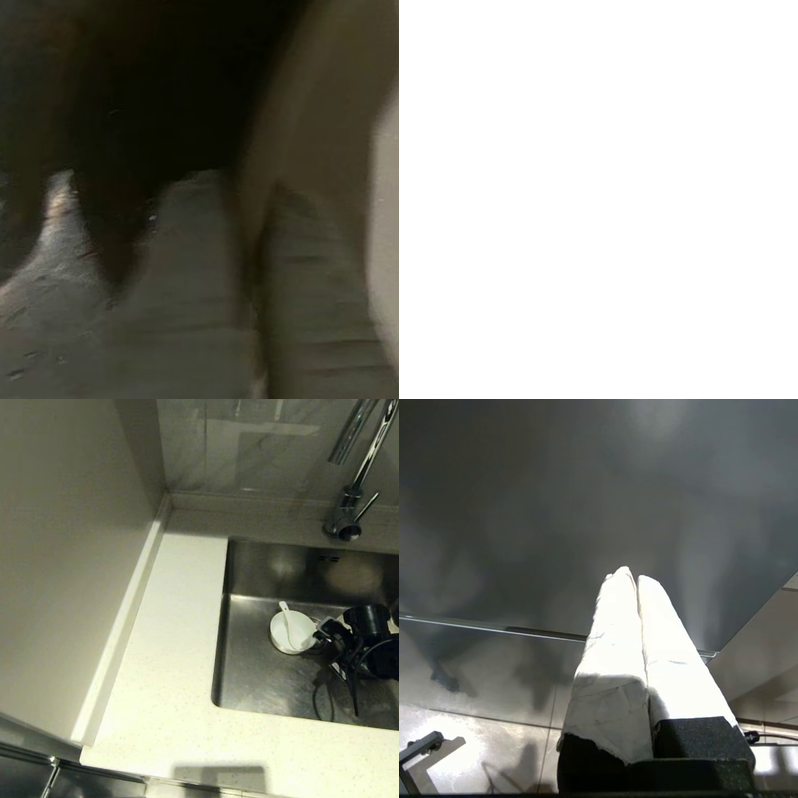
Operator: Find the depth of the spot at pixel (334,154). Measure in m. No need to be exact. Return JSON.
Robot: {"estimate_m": 0.16}
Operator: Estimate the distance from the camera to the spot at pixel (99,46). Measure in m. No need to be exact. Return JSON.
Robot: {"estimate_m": 0.14}
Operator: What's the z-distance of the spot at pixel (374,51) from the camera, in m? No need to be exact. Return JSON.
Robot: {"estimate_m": 0.15}
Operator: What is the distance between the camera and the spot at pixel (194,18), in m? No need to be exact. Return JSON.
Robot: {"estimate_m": 0.14}
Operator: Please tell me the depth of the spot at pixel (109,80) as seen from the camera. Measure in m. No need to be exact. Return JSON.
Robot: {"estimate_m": 0.14}
